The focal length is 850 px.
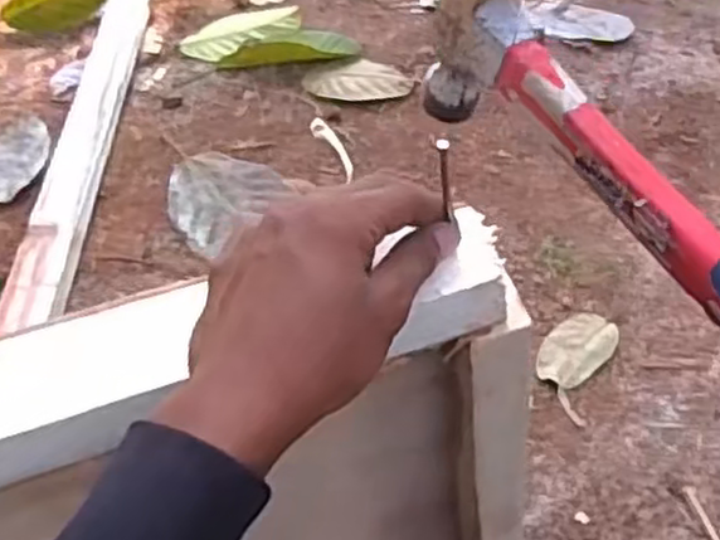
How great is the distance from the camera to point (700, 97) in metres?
1.177

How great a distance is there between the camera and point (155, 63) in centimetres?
137.4

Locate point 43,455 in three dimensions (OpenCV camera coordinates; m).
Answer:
(-0.127, 0.074, 0.416)

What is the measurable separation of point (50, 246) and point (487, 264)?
81.9 centimetres

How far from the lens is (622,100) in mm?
1196

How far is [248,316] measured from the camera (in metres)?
0.375

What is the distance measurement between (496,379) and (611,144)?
21.0 centimetres

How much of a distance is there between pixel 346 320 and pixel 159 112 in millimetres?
998

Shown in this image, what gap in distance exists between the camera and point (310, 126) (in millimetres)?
1243

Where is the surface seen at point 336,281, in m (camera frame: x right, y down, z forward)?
(-0.007, 0.003, 0.364)

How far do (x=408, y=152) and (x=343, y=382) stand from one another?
2.790 ft

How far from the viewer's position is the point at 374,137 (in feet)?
4.013

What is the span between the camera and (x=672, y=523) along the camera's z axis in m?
0.866

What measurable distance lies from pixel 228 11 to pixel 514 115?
0.551m

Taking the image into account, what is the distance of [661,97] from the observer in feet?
3.892

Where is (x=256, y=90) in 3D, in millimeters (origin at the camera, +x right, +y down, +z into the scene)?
(-144, -266, 1292)

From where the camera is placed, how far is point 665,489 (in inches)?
34.81

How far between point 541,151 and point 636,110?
15.7 centimetres
